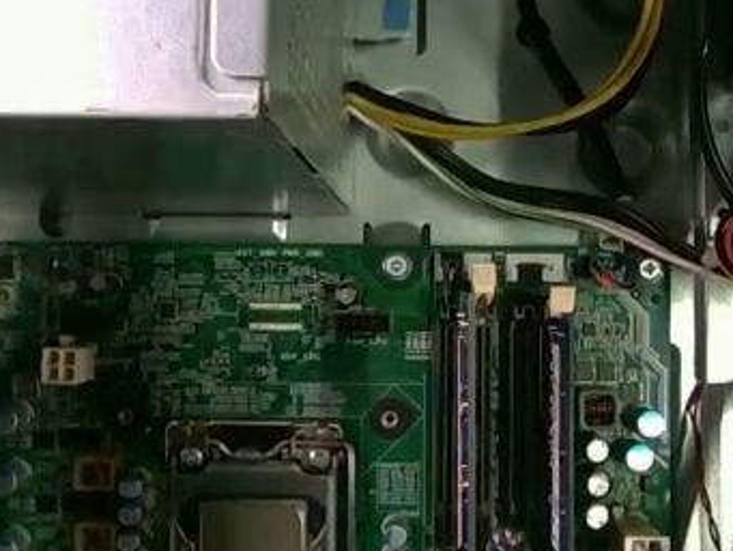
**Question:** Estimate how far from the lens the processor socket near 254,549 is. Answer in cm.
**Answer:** Close to 24.0 cm.

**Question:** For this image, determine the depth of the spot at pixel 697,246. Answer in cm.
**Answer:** Its depth is about 25.0 cm.

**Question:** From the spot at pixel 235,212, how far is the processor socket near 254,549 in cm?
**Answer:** I'd say 9.4 cm.

